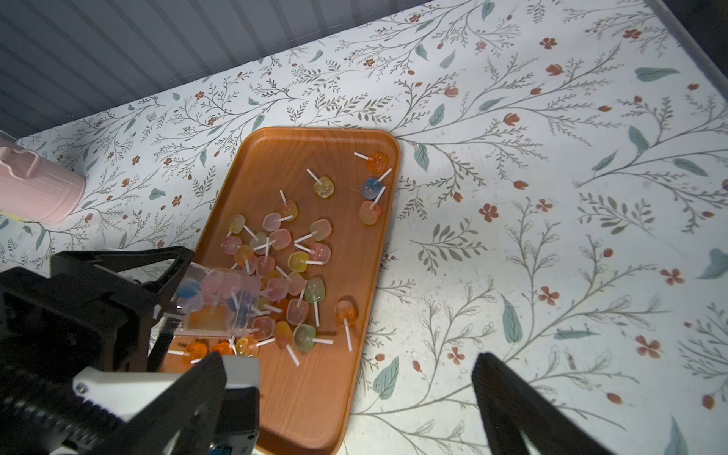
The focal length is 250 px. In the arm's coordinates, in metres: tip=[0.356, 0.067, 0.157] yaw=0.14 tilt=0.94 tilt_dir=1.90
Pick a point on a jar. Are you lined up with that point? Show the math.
Jar: pixel (220, 303)
Going straight down, the gripper lands at: (394, 362)
Offset right in the image ≈ -0.131 m
Offset up in the image ≈ 0.040 m
Image right, in the arm's axes = (cos(yaw), sin(yaw)) = (cos(0.14), sin(0.14)) = (0.990, 0.140)
Image up, in the arm's axes = (-sin(yaw), cos(yaw)) = (-0.140, 0.990)
Move = offset right · image right + offset up · image up = -0.131 · (0.990, 0.140) + 0.040 · (-0.140, 0.990) = (-0.135, 0.021) m
Target = tip + move = (0.356, 0.067) + (-0.135, 0.021) = (0.221, 0.088) m
Distance to move = √((-0.135)² + 0.021²) = 0.137 m
Lined up (within 0.02 m)? 0.137 ≥ 0.02, so no
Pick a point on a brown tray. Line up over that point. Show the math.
Brown tray: pixel (315, 394)
Going straight down, the gripper lands at: (394, 362)
Offset right in the image ≈ -0.071 m
Offset up in the image ≈ -0.023 m
Image right, in the arm's axes = (cos(yaw), sin(yaw)) = (cos(0.14), sin(0.14)) = (0.990, 0.140)
Image up, in the arm's axes = (-sin(yaw), cos(yaw)) = (-0.140, 0.990)
Move = offset right · image right + offset up · image up = -0.071 · (0.990, 0.140) + (-0.023) · (-0.140, 0.990) = (-0.067, -0.033) m
Target = tip + move = (0.356, 0.067) + (-0.067, -0.033) = (0.289, 0.034) m
Distance to move = √((-0.067)² + (-0.033)²) = 0.075 m
Lined up to begin with (within 0.02 m)? 0.075 ≥ 0.02, so no
